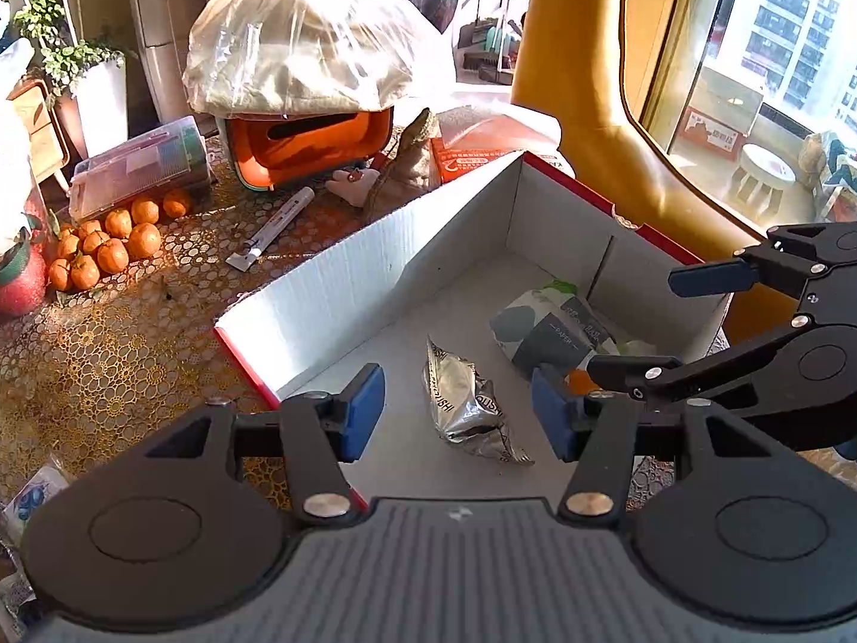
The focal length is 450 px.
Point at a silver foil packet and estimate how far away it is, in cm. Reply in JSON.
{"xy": [468, 416], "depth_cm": 25.6}
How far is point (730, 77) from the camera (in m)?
1.683
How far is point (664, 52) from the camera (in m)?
0.764
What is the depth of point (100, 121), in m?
1.128
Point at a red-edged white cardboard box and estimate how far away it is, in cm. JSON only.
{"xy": [448, 260], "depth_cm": 37.7}
